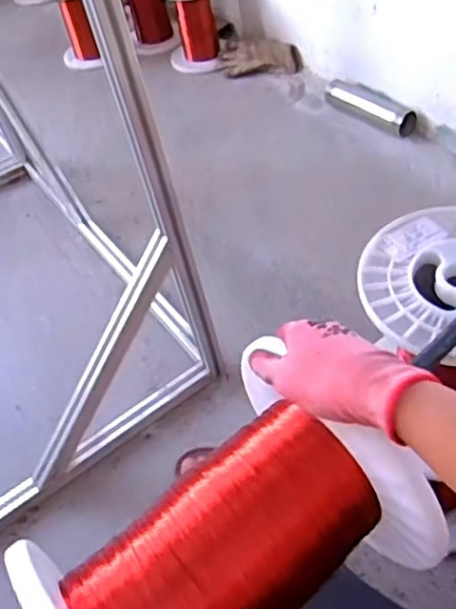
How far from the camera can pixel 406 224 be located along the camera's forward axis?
68.5cm

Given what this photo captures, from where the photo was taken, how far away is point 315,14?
152.2 centimetres

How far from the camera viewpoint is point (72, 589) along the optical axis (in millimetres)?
443

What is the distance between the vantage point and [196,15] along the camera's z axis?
1689 millimetres

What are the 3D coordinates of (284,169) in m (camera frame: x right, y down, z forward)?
(0.132, -0.317, 1.489)

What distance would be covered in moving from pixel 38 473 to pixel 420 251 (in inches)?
27.05

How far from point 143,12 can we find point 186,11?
191 millimetres

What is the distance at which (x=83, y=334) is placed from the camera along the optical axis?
1239 millimetres

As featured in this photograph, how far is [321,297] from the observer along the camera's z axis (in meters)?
1.229

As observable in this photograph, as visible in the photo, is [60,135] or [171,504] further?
[60,135]

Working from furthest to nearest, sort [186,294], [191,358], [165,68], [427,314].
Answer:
[165,68] → [191,358] → [186,294] → [427,314]

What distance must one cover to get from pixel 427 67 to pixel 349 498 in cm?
111.2

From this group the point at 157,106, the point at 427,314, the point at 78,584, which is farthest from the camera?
the point at 157,106

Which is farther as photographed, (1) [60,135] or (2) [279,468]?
(1) [60,135]

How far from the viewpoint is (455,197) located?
4.341 feet

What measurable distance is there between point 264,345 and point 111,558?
0.178 meters

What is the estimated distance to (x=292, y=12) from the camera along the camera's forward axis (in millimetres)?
1585

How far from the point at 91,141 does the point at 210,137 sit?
1.019 ft

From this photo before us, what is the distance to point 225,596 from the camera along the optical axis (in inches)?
17.23

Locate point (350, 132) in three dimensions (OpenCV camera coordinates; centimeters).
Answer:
(28.2, -39.4, 144.3)

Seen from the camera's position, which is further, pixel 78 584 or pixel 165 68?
pixel 165 68

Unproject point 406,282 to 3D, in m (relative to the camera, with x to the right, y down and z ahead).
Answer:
(0.177, -0.022, 0.631)

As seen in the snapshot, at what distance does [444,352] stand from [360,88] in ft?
3.683
